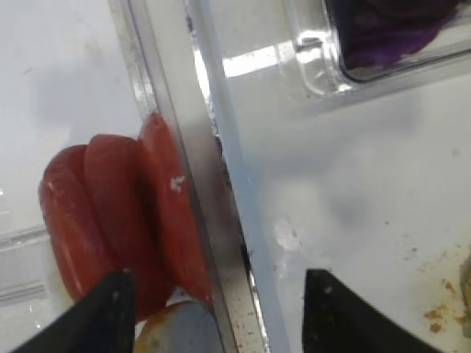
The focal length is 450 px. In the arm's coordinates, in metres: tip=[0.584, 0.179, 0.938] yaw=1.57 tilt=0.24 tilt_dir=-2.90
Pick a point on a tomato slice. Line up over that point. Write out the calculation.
Tomato slice: pixel (183, 257)
Spot straight below the gripper: (228, 224)
Offset right in the image ≈ -0.016 m
Offset up in the image ≈ -0.002 m
Image right, in the arm's axes = (cos(yaw), sin(yaw)) = (cos(1.57), sin(1.57)) = (0.001, 1.000)
Image up, in the arm's axes = (-sin(yaw), cos(yaw)) = (-1.000, 0.001)
Move = offset right · image right + offset up · image up = -0.016 · (0.001, 1.000) + (-0.002) · (-1.000, 0.001) = (0.002, -0.016) m
New position = tip + move = (0.584, 0.179) + (0.002, -0.016) = (0.586, 0.163) m
Distance to move = √(0.002² + (-0.016)²) = 0.016 m
Lined up to begin with (within 0.02 m)? 0.016 < 0.02, so yes
